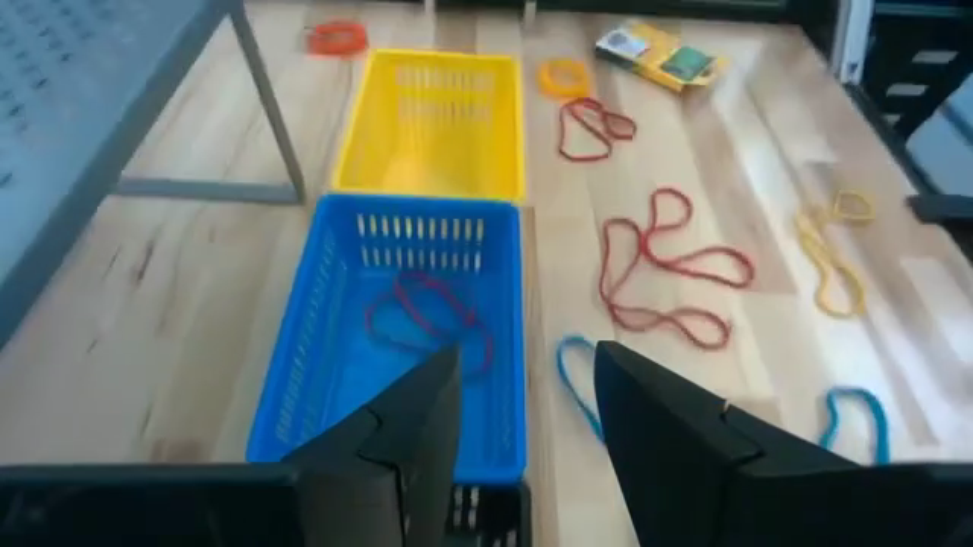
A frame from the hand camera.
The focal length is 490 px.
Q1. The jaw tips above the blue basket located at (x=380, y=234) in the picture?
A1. no

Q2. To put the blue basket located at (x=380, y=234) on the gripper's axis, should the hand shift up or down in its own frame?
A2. down

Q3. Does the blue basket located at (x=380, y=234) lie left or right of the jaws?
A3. left

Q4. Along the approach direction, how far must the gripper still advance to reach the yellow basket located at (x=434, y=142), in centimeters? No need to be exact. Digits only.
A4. 32

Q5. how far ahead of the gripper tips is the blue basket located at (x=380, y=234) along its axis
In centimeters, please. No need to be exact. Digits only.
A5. 19

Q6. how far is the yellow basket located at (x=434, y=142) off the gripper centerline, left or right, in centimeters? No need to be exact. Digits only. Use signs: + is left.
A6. 6

